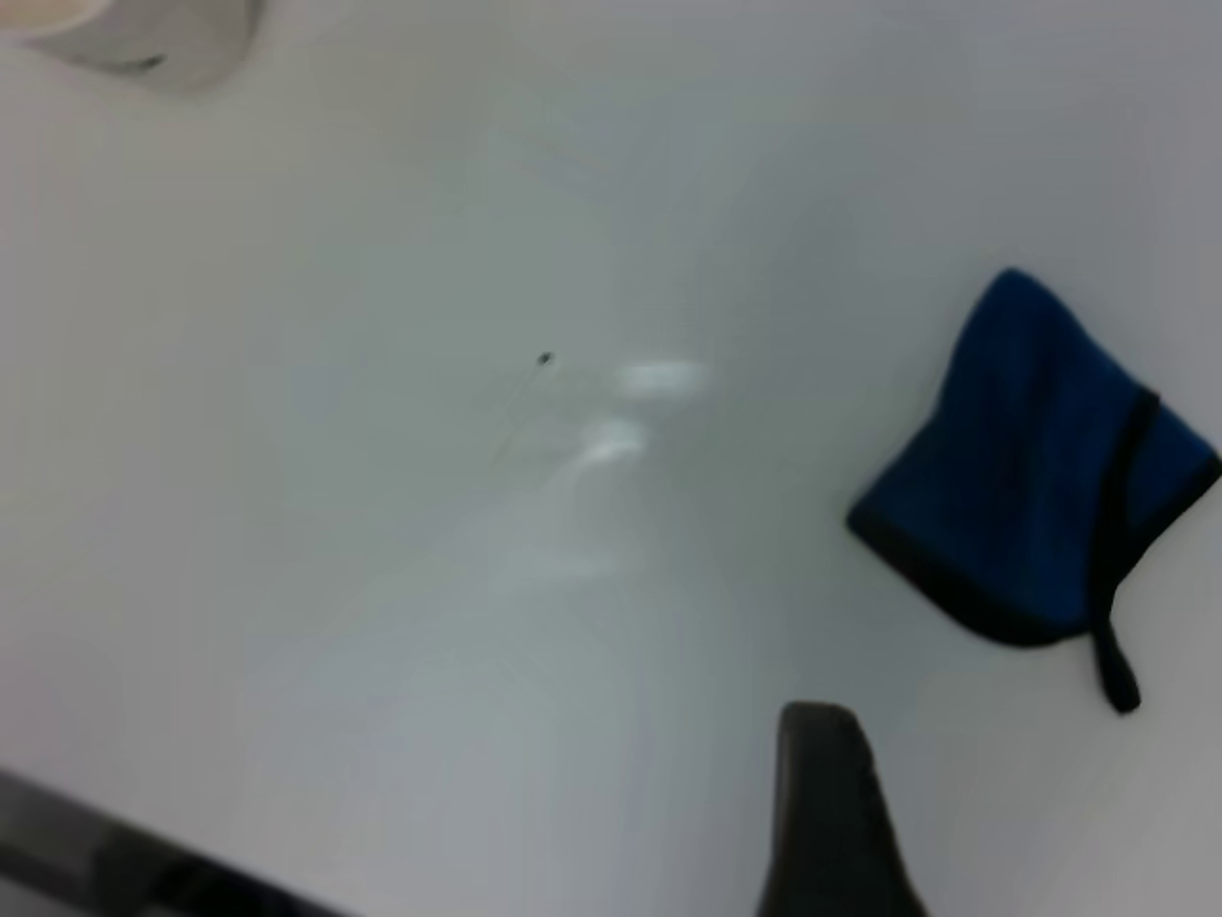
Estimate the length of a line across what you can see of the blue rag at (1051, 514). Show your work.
True span ~ 11.0 cm
Endpoints: (979, 632), (1134, 380)
Span in pixels = sqrt((1134 - 979)**2 + (632 - 380)**2) = 296 px
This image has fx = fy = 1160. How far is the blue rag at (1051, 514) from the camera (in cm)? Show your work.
Depth = focal length * true span / span in pixels = 1160 * 11.0 / 296 = 43.1 cm
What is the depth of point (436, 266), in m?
0.434
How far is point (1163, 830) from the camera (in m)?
0.450
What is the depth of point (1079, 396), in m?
0.432
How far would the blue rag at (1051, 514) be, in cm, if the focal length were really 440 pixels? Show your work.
Depth = focal length * true span / span in pixels = 440 * 11.0 / 296 = 16.4 cm
